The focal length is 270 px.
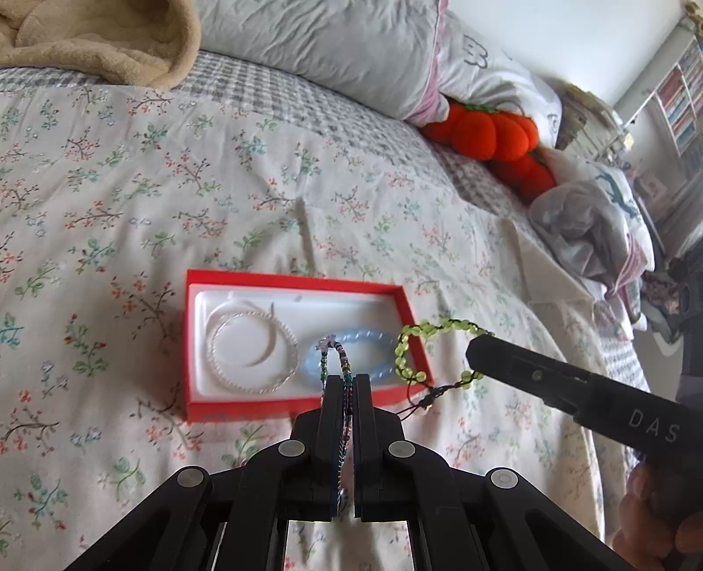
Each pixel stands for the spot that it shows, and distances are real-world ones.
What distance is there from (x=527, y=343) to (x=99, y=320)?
526mm

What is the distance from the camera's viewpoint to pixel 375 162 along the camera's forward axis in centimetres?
46.4

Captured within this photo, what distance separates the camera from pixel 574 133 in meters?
0.92

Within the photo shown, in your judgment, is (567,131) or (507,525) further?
(567,131)

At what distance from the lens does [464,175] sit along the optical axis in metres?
0.71

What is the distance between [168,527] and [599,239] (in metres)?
0.88

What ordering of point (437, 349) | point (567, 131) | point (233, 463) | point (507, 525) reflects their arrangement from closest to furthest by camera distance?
point (507, 525) < point (233, 463) < point (437, 349) < point (567, 131)

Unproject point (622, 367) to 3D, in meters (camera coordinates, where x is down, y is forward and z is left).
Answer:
(0.154, 0.498, -0.581)

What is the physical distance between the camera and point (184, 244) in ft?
0.88

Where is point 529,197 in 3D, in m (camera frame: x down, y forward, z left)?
(-0.268, 0.756, -0.485)

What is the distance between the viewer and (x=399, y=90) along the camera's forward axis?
1.955 feet

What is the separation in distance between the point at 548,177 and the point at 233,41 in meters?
0.85

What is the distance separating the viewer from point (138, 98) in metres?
0.28

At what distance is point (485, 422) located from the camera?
31.8cm

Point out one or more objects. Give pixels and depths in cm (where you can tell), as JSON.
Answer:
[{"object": "pale blue glass-bead bracelet", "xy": [375, 337]}, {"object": "thin multicoloured seed-bead strand", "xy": [332, 353]}, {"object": "red rectangular cardboard box", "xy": [246, 280], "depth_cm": 22.3}]

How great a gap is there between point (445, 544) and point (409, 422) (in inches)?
9.41

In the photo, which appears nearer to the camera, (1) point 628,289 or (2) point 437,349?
(2) point 437,349

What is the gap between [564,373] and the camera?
0.349 ft
